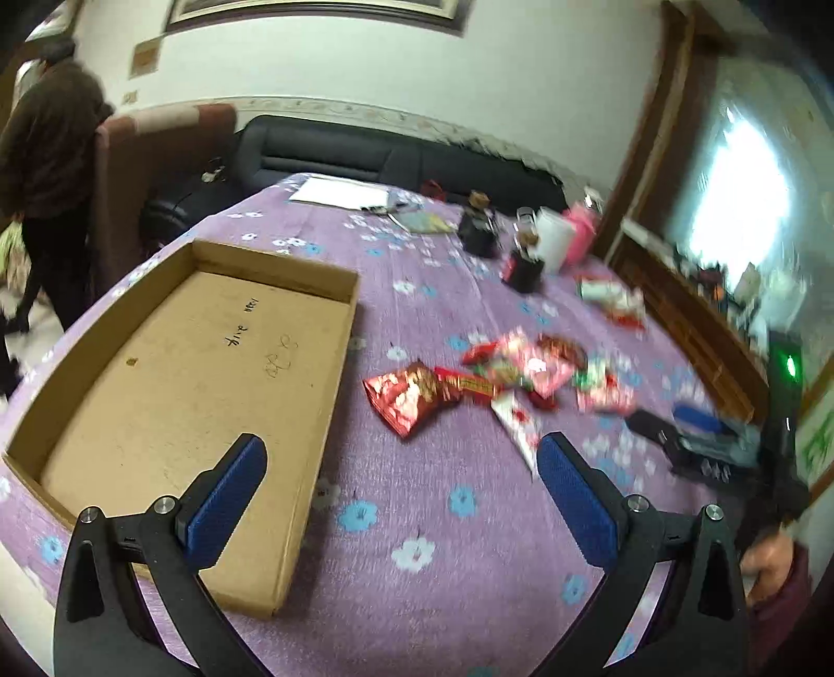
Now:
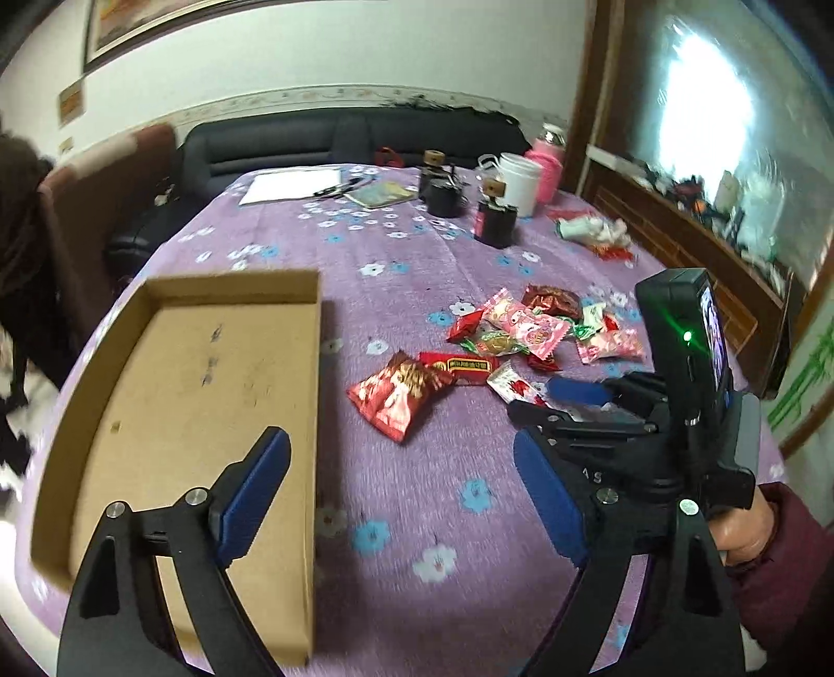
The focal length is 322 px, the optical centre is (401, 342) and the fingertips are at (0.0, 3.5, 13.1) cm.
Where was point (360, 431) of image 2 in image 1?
[368, 420]
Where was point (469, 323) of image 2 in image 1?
[484, 352]
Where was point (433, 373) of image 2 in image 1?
[445, 386]
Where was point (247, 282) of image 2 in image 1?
[291, 267]
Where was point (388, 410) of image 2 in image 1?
[398, 406]
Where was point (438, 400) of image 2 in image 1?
[444, 411]
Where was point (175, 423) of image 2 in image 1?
[193, 374]
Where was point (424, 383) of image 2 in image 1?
[435, 391]
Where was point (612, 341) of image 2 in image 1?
[610, 398]
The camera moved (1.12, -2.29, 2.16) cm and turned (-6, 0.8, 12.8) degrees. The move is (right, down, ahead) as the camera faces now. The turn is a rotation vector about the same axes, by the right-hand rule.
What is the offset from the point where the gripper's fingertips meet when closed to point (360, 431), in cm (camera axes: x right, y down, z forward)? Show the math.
In image 1: (368, 420)
Lens distortion: small
With the camera's turn undone = (368, 420) rotated by (6, -0.8, -12.8) degrees = (378, 391)
Shift in y = 391 - 431 = -40 px
Pixels from centre = 391 - 342 = 49 px
Depth = (focal length · move down - pixels from centre · move ahead) / shift = (322 · (-2.29) - 49 · 2.16) / (-40) = (-737.38 - 105.84) / (-40) = -843.22 / (-40) = 21.1 cm
Right of the camera ≈ -2.8 cm
Down from the camera ≈ 6.0 cm
Offset = (right, down, depth) - fingertips = (-2.8, 6.0, 21.1) - (0.0, 3.5, 13.1) = (-2.8, 2.5, 8.0) cm
Between the fingers? no
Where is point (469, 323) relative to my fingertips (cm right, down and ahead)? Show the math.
In image 1: (484, 352)
Lens distortion: small
With the camera's turn undone = (484, 352) rotated by (6, -0.8, -12.8) degrees = (476, 300)
Shift in y = 300 - 323 = -23 px
Pixels from centre = 300 - 342 = -42 px
Depth = (focal length · move down - pixels from centre · move ahead) / shift = (322 · (-2.29) - (-42) · 2.16) / (-23) = (-737.38 - (-90.72)) / (-23) = -646.66 / (-23) = 28.1 cm
Right of the camera ≈ 6.1 cm
Down from the camera ≈ -1.6 cm
Offset = (right, down, depth) - fingertips = (6.1, -1.6, 28.1) - (0.0, 3.5, 13.1) = (6.1, -5.1, 15.0) cm
Between the fingers? no
